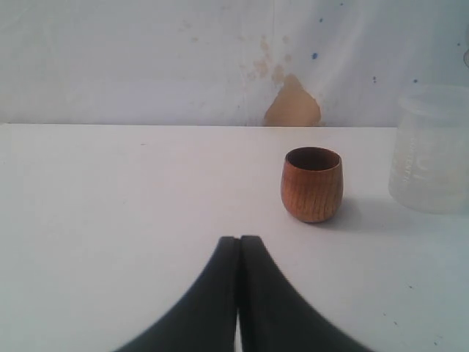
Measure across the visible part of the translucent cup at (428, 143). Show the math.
Physical span: about 16.3 cm
Endpoints: (428, 85), (428, 212)
Span in the image = 212 - 85 = 127 px
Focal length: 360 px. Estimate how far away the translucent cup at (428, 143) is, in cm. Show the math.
Distance from the camera = focal length * physical span / span in the image = 360 * 16.3 / 127 = 46.2 cm
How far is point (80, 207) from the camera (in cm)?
49.8
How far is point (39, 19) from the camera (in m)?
0.69
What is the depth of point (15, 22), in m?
0.69
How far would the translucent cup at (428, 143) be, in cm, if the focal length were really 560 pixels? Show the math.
Distance from the camera = focal length * physical span / span in the image = 560 * 16.3 / 127 = 71.9 cm
